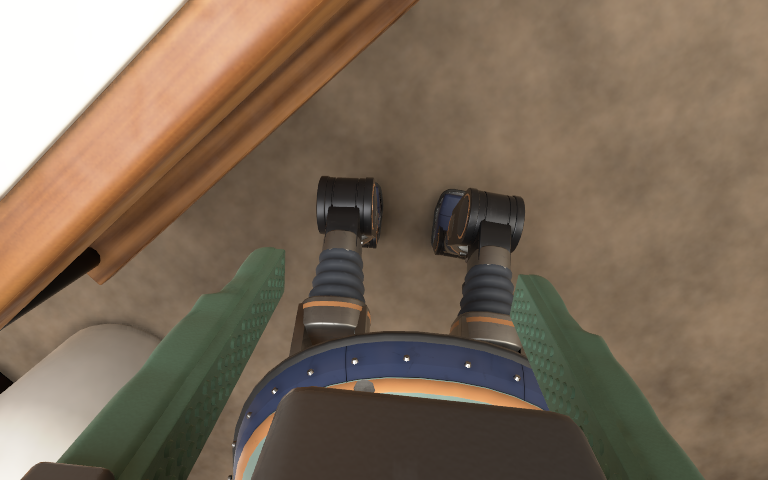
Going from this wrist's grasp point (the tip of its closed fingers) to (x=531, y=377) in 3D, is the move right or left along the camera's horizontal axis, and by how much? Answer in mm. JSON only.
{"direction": "right", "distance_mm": 134}

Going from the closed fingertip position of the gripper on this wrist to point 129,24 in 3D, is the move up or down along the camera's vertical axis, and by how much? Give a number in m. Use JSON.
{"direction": "up", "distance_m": 0.115}

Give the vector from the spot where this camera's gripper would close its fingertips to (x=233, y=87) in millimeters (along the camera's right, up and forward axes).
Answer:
(-82, 93, 74)

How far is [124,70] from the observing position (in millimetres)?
234

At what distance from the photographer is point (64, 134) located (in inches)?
9.71

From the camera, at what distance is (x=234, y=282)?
0.14 meters

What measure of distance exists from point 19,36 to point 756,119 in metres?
1.54

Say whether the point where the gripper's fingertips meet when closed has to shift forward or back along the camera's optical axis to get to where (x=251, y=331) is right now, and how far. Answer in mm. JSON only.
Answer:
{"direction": "back", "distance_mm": 37}

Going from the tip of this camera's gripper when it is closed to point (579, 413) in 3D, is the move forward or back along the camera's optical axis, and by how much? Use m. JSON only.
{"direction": "back", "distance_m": 0.062}

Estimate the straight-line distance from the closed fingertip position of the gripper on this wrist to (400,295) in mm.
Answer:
1298

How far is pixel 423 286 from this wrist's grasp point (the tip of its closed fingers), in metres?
1.29

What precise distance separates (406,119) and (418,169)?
5.51 inches

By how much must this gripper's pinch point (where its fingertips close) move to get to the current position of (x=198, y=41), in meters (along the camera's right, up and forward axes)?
(-0.095, 0.111, 0.060)

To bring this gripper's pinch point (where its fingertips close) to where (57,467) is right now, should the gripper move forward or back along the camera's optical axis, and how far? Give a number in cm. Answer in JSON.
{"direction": "back", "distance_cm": 9.7}

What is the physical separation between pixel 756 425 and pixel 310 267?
61.50 inches

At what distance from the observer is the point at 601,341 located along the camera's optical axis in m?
0.13

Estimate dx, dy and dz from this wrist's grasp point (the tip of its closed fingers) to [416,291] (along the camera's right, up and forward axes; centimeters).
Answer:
(9.4, -14.3, 128.1)

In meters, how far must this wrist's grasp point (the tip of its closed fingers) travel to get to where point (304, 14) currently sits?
0.14

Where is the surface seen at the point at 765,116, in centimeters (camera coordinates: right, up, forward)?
(99.2, 32.1, 123.2)

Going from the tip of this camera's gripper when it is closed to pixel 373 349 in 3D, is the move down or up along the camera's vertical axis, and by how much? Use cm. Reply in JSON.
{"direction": "down", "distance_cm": 8.8}
